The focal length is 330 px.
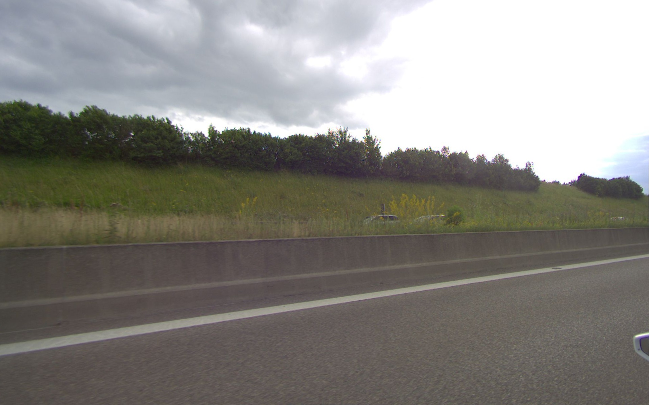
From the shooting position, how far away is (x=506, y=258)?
28.9 ft

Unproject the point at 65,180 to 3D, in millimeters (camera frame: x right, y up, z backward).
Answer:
(-23050, 2057, -29333)

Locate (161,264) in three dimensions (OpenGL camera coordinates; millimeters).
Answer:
(-2351, -818, -4720)

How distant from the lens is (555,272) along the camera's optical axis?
7.87 meters

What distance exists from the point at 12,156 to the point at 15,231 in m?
36.2

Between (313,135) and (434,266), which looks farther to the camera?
(313,135)

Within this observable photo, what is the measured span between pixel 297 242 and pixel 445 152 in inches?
2500

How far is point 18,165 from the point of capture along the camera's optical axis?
29.7 metres

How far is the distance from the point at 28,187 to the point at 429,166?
170 ft

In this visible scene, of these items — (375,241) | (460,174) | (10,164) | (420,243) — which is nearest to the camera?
(375,241)

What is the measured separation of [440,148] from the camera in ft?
208

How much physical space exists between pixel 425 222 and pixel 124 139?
3574 centimetres

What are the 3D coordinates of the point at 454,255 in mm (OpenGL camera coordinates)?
(3020, -1144, -7880)

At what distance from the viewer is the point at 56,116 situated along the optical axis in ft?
105

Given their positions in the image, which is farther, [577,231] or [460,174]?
[460,174]

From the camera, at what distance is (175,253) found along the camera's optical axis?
4824mm

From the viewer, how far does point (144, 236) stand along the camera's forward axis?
5229 millimetres

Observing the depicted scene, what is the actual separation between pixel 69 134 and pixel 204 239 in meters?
36.0

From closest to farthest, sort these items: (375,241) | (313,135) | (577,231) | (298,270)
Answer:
(298,270) < (375,241) < (577,231) < (313,135)

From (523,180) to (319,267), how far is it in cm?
7699

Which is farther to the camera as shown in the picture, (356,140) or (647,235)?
(356,140)

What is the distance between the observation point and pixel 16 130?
3018 centimetres

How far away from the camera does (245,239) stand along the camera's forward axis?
551 centimetres
